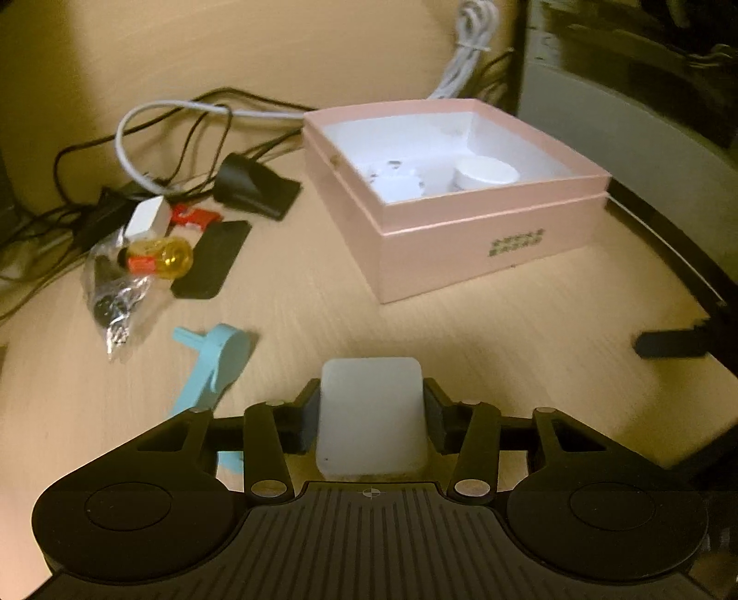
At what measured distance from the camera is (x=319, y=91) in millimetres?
341

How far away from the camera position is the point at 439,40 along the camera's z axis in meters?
0.34

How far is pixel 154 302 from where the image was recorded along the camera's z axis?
0.22 m

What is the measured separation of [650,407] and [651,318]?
0.08 m

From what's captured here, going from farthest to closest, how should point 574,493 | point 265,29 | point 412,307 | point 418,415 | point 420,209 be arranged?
point 265,29
point 412,307
point 420,209
point 418,415
point 574,493

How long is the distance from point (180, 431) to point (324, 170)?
0.744ft

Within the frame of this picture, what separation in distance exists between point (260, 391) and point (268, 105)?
313 millimetres

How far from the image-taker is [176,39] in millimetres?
232

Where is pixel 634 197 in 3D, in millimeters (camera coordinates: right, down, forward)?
(258, -103, 248)

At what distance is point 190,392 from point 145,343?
79 millimetres

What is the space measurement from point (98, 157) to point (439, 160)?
1.277ft

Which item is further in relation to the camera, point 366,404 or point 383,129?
point 383,129

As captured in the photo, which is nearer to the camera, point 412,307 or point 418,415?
point 418,415

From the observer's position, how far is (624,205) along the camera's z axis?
263 mm

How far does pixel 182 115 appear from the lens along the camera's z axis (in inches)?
11.60

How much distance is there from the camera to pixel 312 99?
0.35 metres

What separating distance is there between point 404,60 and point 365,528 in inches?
17.75

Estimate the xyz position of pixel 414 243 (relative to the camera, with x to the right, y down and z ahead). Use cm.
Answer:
(2.6, -3.3, 18.5)

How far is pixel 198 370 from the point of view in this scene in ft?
0.51

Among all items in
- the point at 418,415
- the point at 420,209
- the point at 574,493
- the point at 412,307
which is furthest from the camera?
the point at 412,307

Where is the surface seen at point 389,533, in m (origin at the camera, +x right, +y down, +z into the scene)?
(0.004, 0.039, 0.049)

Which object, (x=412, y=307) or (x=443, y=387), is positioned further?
(x=412, y=307)

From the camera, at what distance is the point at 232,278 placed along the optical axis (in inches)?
9.27
